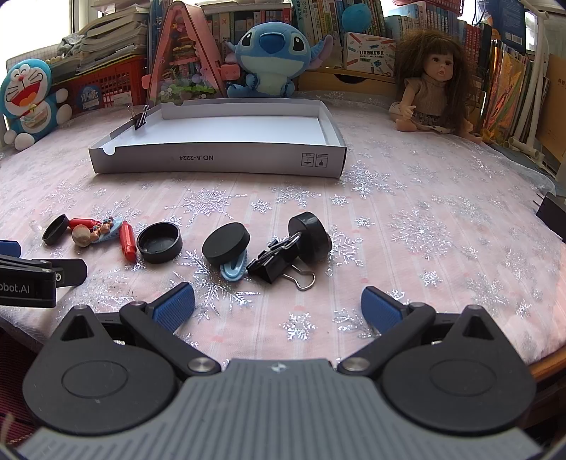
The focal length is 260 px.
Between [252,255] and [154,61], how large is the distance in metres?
0.484

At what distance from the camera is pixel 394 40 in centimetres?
46.1

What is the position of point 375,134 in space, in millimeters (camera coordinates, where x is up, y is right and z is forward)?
(150, 159, 397)

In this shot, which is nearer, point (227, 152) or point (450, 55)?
point (227, 152)

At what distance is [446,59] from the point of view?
1.213 ft

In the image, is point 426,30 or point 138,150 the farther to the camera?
point 426,30

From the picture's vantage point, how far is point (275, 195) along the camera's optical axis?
9.52 inches

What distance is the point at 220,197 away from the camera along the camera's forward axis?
23.5 centimetres

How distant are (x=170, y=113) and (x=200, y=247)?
0.369m

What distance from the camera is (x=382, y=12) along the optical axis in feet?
1.513

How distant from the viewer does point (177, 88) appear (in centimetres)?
46.9

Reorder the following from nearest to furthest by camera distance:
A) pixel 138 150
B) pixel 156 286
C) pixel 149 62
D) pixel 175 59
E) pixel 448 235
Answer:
pixel 156 286 → pixel 448 235 → pixel 138 150 → pixel 175 59 → pixel 149 62

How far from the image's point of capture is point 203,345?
0.127m

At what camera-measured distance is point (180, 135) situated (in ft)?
1.192

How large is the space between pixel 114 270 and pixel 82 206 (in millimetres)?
121

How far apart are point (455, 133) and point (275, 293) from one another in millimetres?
537

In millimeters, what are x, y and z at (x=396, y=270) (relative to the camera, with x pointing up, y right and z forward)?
(-32, 83, 173)

